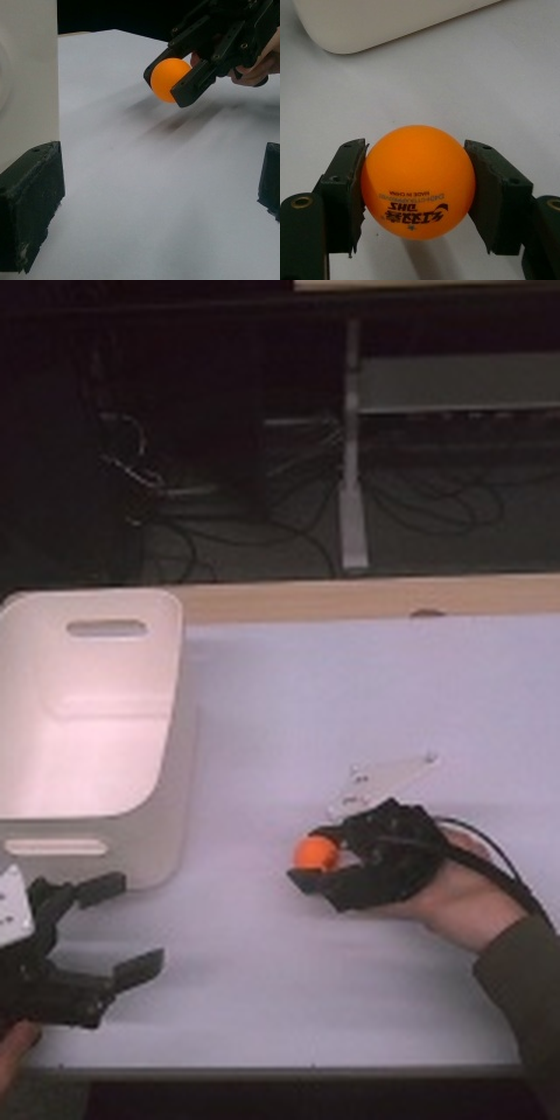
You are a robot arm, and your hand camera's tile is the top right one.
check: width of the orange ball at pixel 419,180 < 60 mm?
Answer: yes
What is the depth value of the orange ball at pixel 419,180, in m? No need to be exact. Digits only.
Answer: 0.06
